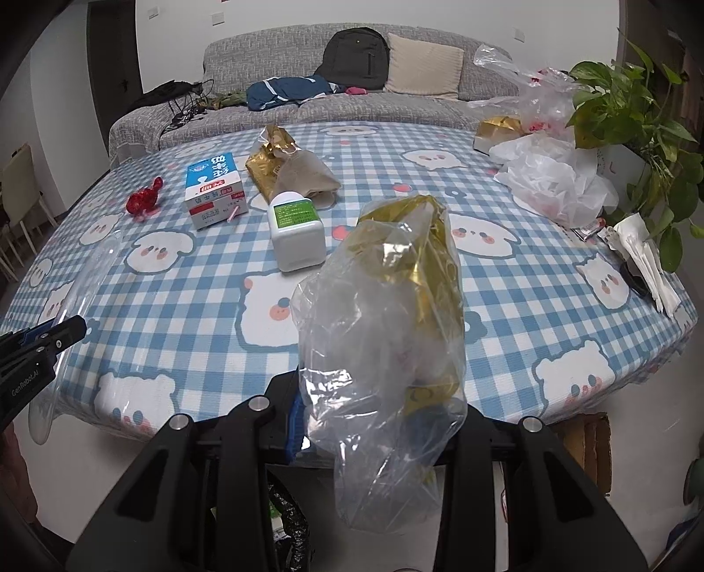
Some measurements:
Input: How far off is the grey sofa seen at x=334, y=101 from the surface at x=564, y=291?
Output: 107 centimetres
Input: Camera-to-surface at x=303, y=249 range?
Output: 20 centimetres
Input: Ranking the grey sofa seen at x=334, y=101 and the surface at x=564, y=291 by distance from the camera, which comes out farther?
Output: the grey sofa seen at x=334, y=101
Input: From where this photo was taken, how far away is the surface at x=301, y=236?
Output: 19 centimetres
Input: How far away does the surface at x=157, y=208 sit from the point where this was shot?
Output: 30 centimetres
